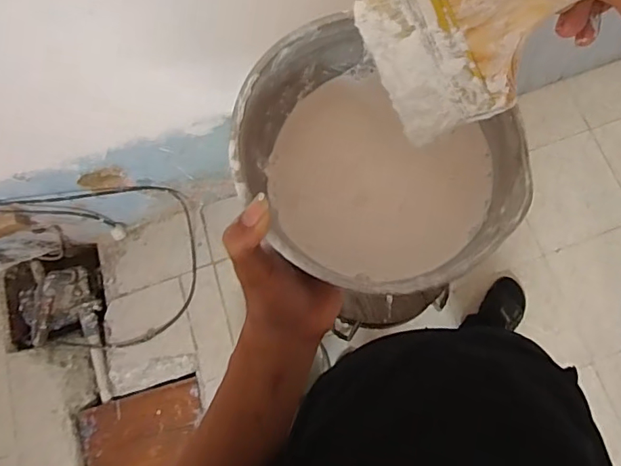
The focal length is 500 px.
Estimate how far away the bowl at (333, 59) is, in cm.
34.1
